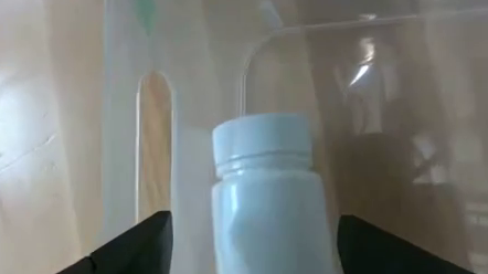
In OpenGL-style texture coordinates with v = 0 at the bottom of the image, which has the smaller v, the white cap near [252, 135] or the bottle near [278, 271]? the bottle
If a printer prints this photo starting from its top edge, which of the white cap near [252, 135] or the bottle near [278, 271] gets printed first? the white cap
